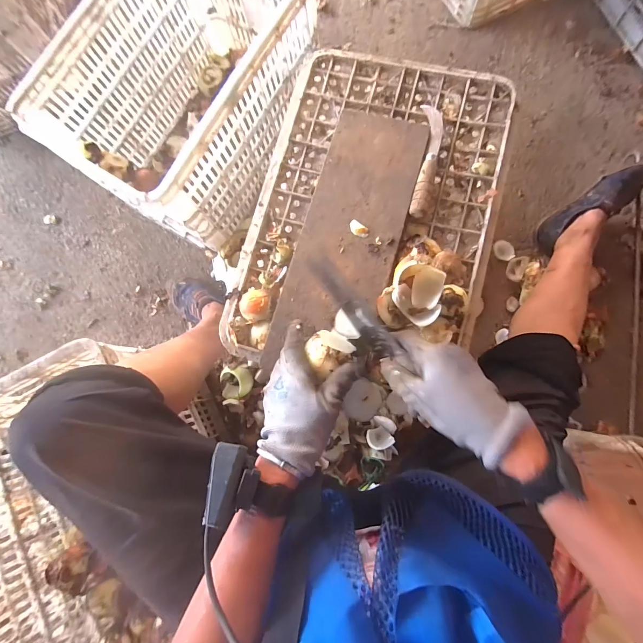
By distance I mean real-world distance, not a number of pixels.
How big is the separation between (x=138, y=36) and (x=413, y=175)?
25.62 inches

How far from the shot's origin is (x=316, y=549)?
1.070ft

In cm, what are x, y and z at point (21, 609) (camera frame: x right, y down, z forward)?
(-46.3, 44.5, 50.1)

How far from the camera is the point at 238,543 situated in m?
0.294

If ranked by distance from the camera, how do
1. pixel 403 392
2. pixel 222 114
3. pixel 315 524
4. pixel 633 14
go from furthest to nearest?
pixel 633 14 → pixel 222 114 → pixel 315 524 → pixel 403 392

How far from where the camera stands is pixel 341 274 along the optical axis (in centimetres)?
44.2

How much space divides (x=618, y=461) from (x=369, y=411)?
20.71 inches

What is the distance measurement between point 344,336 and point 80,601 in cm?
68.3

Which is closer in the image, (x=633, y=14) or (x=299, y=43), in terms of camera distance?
(x=299, y=43)

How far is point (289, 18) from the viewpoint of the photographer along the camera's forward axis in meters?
0.559

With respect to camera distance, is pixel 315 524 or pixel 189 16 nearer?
pixel 315 524

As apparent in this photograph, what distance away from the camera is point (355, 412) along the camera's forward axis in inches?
16.10

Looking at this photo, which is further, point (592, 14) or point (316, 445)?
point (592, 14)

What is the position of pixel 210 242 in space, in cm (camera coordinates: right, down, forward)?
(-25.0, -17.7, 72.9)

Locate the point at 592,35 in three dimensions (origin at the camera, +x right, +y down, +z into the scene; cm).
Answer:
(64.9, -68.3, 75.8)

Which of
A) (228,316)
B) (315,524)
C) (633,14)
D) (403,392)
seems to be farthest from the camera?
(633,14)

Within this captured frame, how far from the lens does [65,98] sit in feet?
2.000

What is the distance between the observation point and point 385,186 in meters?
0.460

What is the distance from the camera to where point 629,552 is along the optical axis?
0.745ft

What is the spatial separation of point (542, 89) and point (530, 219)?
34.3cm

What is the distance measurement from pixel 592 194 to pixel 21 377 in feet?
3.494

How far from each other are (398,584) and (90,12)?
3.156 feet

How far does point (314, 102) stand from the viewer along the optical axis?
0.507 m
